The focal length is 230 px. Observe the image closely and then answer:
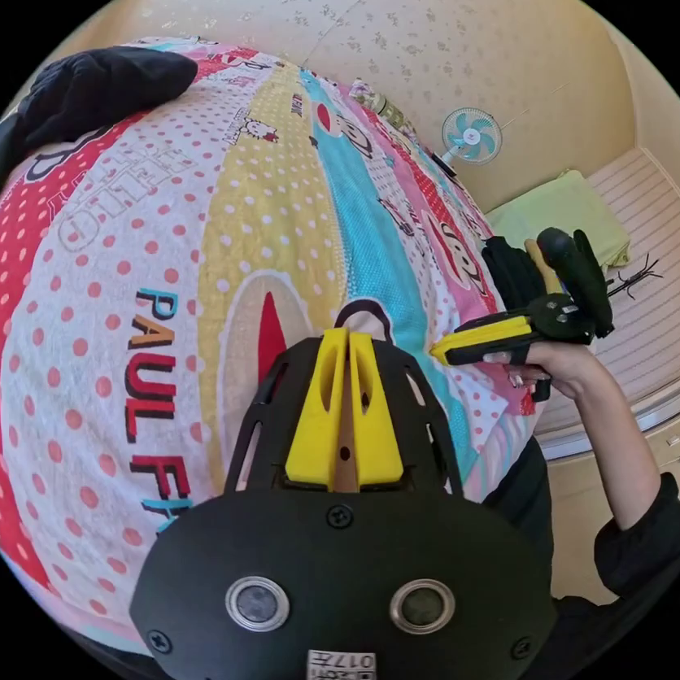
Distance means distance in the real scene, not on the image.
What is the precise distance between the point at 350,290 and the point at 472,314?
0.230m

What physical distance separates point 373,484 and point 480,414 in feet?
0.723

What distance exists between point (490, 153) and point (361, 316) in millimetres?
1421

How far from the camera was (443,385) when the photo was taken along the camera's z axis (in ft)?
0.694

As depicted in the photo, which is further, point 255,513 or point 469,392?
point 469,392

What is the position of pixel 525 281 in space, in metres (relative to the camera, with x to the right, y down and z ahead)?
(0.479, -0.154, 0.462)

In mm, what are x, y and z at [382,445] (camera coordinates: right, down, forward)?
(14, 34, 70)

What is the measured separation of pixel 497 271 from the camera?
1.664ft

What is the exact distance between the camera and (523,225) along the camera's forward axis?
4.203ft

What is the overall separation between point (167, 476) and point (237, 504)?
5.2 centimetres

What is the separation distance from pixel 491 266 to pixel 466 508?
660mm

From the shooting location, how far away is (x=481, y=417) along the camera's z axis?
0.219 m

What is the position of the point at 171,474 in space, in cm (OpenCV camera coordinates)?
(-7.2, 5.6, 7.1)

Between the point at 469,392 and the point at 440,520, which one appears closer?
the point at 440,520

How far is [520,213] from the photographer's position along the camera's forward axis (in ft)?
4.263

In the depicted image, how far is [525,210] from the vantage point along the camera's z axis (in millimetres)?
1268

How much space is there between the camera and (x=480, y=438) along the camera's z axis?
0.685 ft

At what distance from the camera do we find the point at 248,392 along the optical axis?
0.359 feet

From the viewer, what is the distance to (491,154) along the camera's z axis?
0.827m

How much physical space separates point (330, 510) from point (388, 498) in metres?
0.015

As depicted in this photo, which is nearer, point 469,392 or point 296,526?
point 296,526
